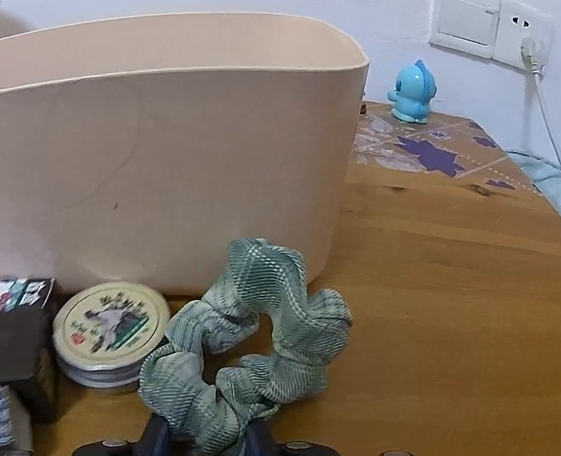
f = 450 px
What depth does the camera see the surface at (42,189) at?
Approximately 17.0 centimetres.
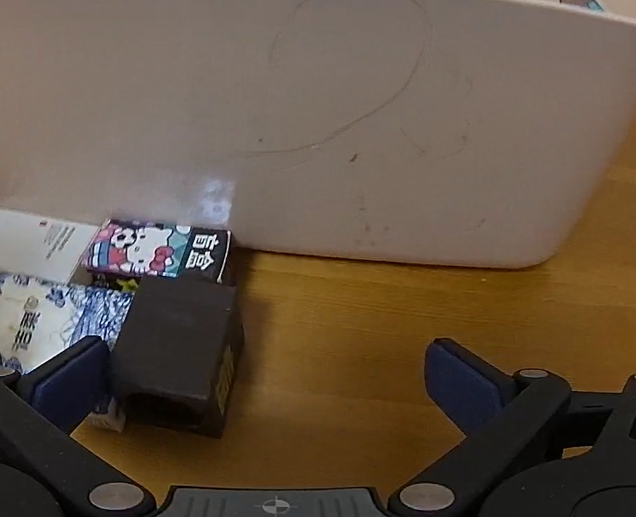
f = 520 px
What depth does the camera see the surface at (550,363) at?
Approximately 18.0 centimetres.
